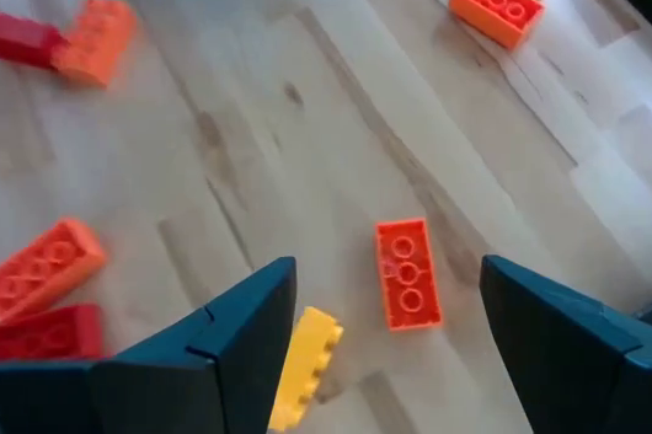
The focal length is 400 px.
- From end to end, how long is the orange brick near [409, 273]?
[1] 64 mm [2] 32 mm
- [1]
- What's the minimum gripper opening that fits around the orange brick near [409, 273]?
[1] 60 mm [2] 32 mm
- [2]
- Kindly provide the distance between the yellow brick near [304, 365] and the orange brick near [409, 273].
[1] 22 mm [2] 79 mm [3] 41 mm
- [2]
